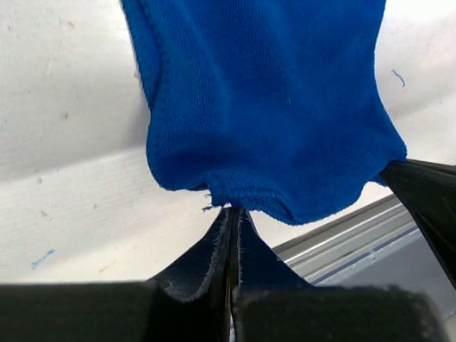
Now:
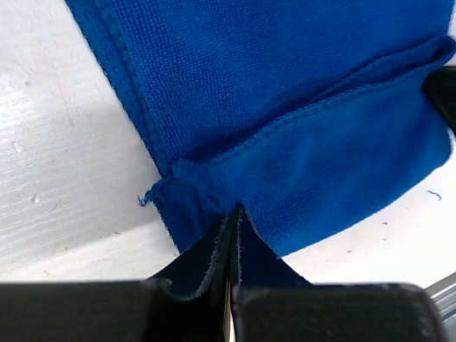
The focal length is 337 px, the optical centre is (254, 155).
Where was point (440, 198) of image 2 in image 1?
[403, 84]
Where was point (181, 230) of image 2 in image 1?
[143, 32]
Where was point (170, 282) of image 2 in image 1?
on the gripper
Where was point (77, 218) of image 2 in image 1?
out of view
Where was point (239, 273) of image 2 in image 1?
on the gripper
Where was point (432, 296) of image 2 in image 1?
[391, 208]
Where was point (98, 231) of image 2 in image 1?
[48, 13]
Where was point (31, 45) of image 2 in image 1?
out of view
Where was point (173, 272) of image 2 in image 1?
on the gripper
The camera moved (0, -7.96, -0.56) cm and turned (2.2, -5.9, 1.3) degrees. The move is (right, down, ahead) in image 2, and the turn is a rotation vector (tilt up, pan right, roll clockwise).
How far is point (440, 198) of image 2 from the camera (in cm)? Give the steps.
In image 1: (403, 84)
Lens distortion: small
With the camera's turn undone = (403, 84) rotated by (-2.2, 5.9, -1.3) degrees = (444, 90)
Shift in y = 90 − 198 = -108 px
Pixels from centre = 90 − 155 = -65 px
Depth = (focal length × move down − pixels from centre × move ahead) / shift = (337 × (-7.96) − (-65) × (-0.56)) / (-108) = (-2682.52 − 36.4) / (-108) = -2718.92 / (-108) = 25.2 cm
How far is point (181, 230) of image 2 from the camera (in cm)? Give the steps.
In image 1: (143, 32)
Lens distortion: small
With the camera's turn undone = (143, 32) rotated by (-2.2, 5.9, -1.3) degrees = (179, 52)
Shift in y = 52 − 230 = -178 px
Pixels from centre = 52 − 155 = -103 px
Depth = (focal length × move down − pixels from centre × move ahead) / shift = (337 × (-7.96) − (-103) × (-0.56)) / (-178) = (-2682.52 − 57.68) / (-178) = -2740.2 / (-178) = 15.4 cm
